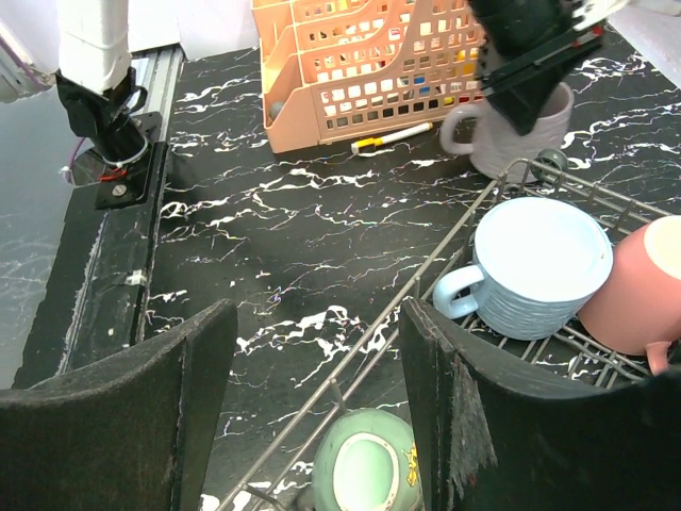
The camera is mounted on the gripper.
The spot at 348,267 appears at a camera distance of 45.2 centimetres.
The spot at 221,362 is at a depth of 13.3 centimetres.
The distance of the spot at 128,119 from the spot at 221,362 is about 53.9 centimetres.
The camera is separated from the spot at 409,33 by 47.2 centimetres.
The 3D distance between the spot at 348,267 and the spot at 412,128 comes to 22.7 centimetres.
